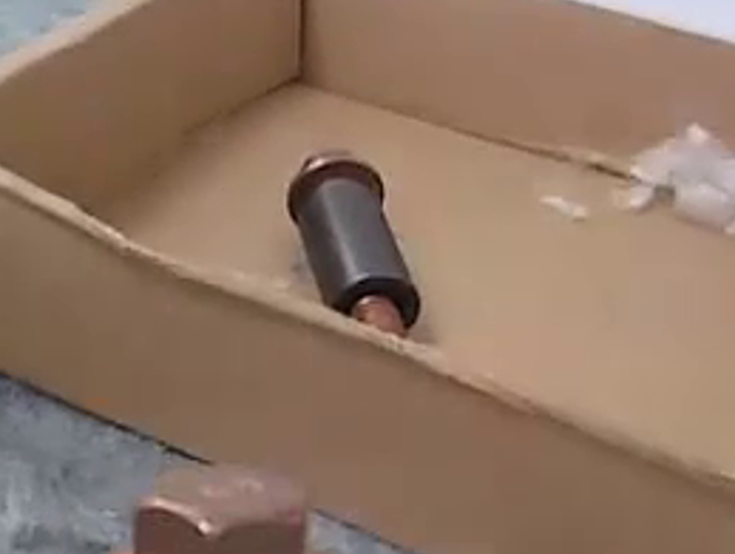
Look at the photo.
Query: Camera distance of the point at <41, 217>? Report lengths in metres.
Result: 0.213 m
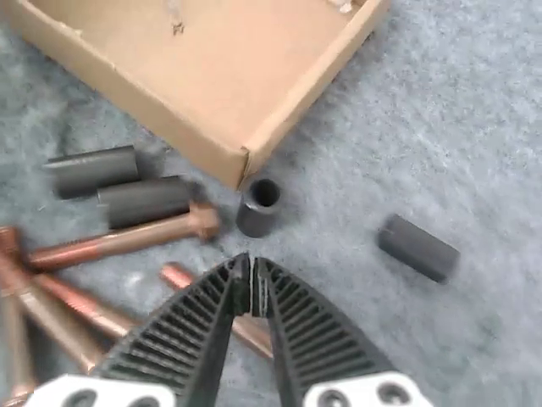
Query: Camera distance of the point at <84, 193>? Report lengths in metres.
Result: 0.160 m
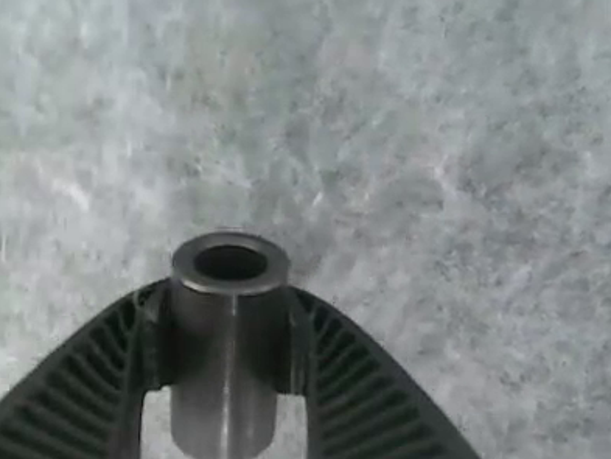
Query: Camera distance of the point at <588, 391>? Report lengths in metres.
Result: 0.142 m
